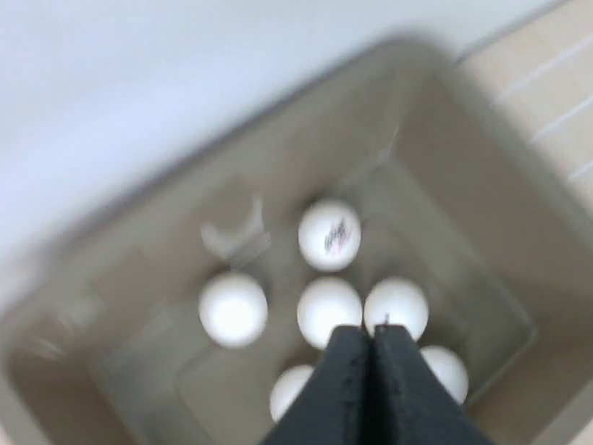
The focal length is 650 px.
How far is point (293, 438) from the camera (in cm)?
7.9
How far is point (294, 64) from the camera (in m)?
0.33
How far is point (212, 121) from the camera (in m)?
0.33
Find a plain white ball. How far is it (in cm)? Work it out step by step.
Pixel: (328, 304)
Opposite edges: (299, 327), (354, 290)
Size in pixels = √((354 − 299)² + (327 − 290)²) = 66 px
True size ≈ 4.0 cm
Depth = focal length × true size ÷ size in pixels = 650 × 4.0 ÷ 66 = 39.4 cm
